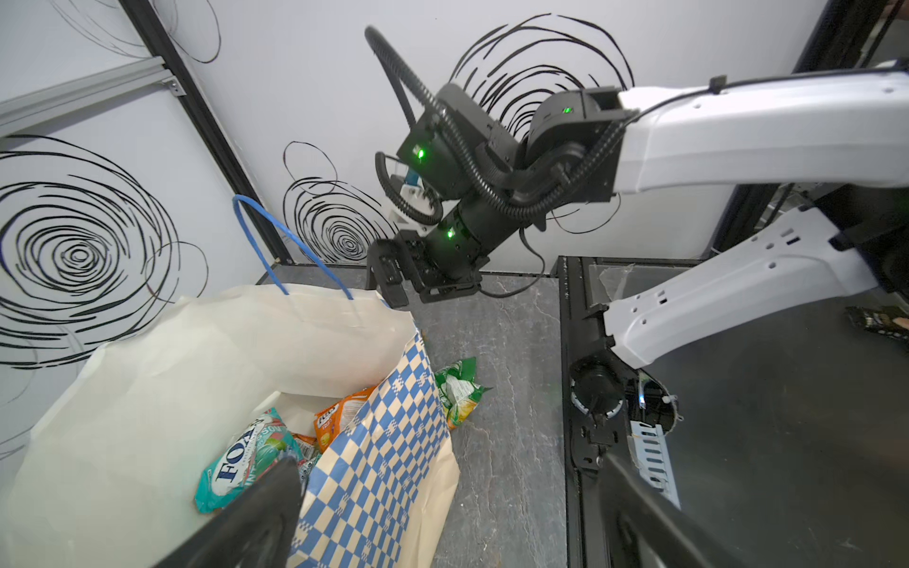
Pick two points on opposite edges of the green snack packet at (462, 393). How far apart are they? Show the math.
Real size ≈ 7.1 cm
Edge pixels: (449, 366), (471, 411)
Apparent size = sqrt((471 - 449)^2 + (411 - 366)^2) = 50 px
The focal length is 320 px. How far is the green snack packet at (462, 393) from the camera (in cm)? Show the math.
Depth = focal length * real size / apparent size = 320 * 7.1 / 50 = 45.4 cm
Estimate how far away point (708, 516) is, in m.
0.365
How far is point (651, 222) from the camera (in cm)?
60.5
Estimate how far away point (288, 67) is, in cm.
56.4
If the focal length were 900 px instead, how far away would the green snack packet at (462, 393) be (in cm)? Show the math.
Depth = focal length * real size / apparent size = 900 * 7.1 / 50 = 127.8 cm
